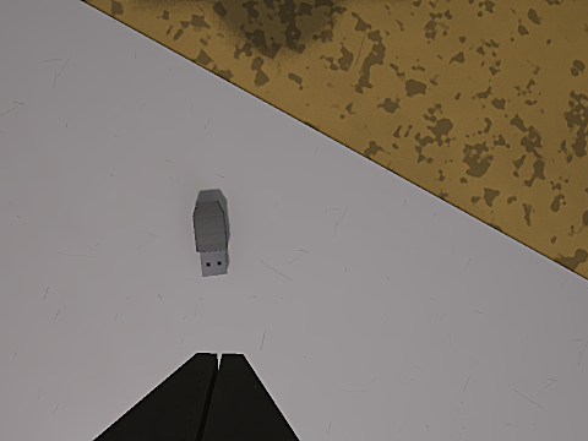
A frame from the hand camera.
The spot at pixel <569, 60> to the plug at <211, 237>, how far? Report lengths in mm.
219 mm

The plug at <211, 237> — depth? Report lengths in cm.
22 cm

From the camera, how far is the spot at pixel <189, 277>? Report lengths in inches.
9 in

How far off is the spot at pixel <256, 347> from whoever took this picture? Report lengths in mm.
235 mm

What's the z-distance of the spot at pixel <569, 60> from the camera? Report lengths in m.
0.27 m

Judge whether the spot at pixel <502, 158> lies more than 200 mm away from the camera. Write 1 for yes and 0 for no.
1

